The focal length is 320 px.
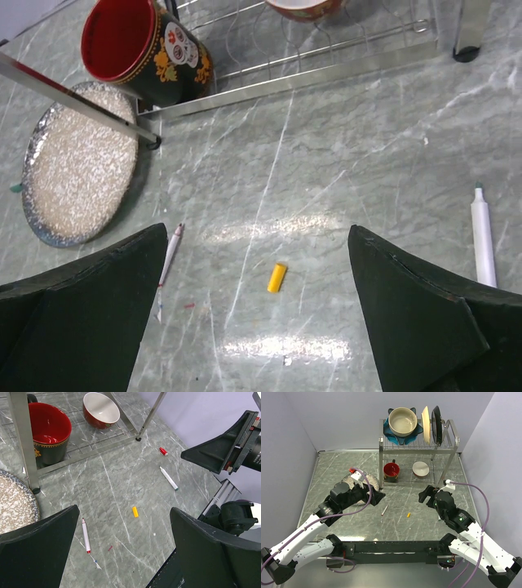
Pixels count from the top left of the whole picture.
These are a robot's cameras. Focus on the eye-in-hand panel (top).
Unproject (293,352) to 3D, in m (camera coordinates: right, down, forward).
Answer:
(0.028, 0.166, 0.332)

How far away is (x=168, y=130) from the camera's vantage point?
0.462 metres

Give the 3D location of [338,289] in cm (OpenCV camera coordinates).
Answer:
(7.2, 9.7, 32.5)

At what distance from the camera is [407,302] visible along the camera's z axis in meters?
0.088

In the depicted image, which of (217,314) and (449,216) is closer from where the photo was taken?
(449,216)

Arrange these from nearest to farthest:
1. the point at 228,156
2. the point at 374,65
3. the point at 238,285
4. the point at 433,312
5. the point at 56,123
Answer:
the point at 433,312
the point at 374,65
the point at 238,285
the point at 228,156
the point at 56,123

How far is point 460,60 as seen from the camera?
0.313m

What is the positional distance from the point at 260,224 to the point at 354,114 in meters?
0.162

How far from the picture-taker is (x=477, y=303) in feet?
0.204

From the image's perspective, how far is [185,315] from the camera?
39.5 cm

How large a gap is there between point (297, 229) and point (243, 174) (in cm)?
9.8

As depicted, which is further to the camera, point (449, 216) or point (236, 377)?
point (236, 377)

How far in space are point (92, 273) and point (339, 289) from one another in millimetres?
275

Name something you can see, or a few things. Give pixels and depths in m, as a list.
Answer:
- yellow cap [278,279]: 0.345 m

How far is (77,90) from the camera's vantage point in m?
0.545

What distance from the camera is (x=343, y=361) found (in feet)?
1.020

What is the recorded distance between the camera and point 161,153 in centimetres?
45.9

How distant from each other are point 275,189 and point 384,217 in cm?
12.4
